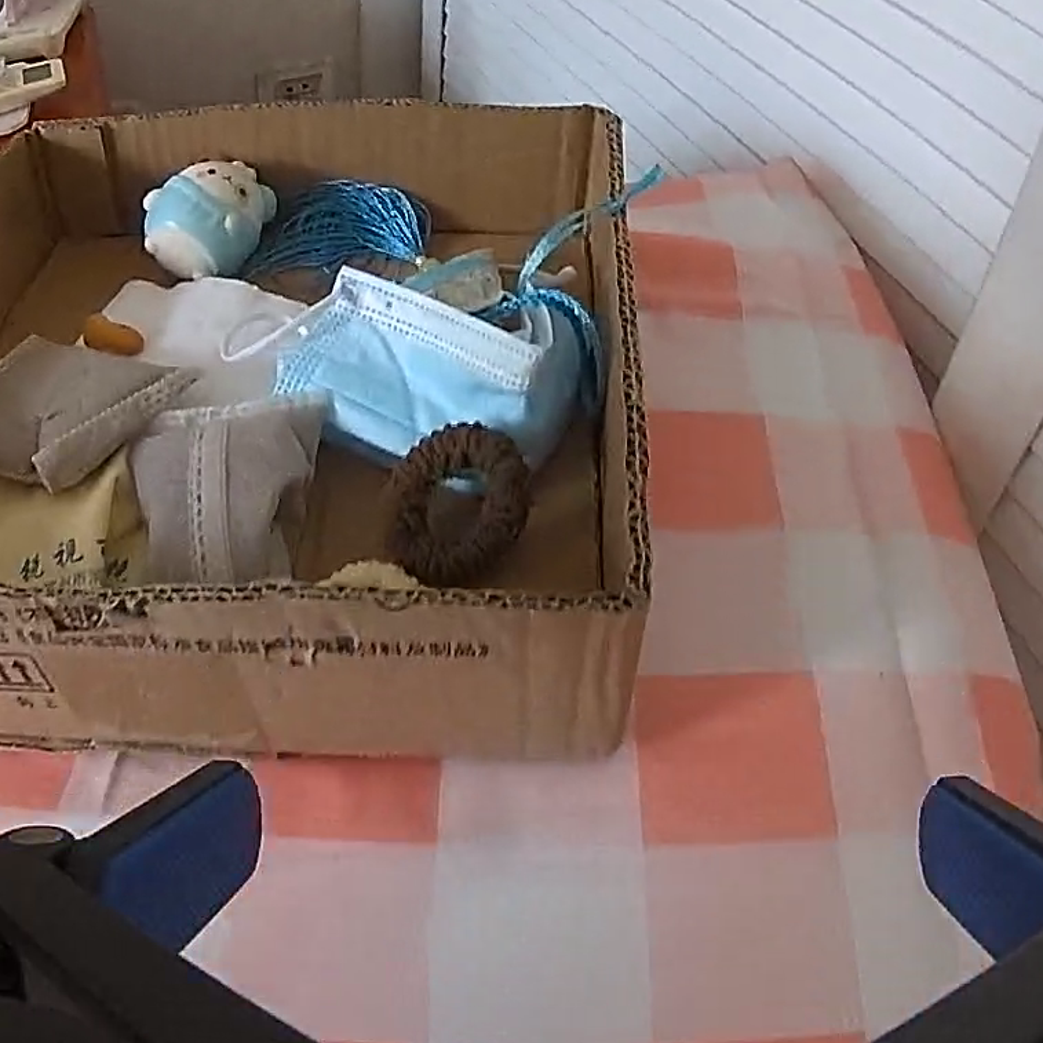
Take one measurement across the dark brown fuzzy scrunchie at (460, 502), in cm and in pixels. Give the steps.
Real size: about 4.2 cm
Edges: (387, 501), (530, 510)
Apparent size = sqrt((530 - 387)^2 + (510 - 501)^2) = 143 px
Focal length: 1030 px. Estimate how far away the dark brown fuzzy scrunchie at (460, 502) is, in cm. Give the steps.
Depth = focal length * real size / apparent size = 1030 * 4.2 / 143 = 30.3 cm
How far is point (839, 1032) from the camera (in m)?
0.24
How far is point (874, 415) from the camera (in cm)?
39.1
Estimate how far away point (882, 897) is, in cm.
26.7
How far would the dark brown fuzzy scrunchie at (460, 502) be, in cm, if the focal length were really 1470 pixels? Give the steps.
Depth = focal length * real size / apparent size = 1470 * 4.2 / 143 = 43.2 cm
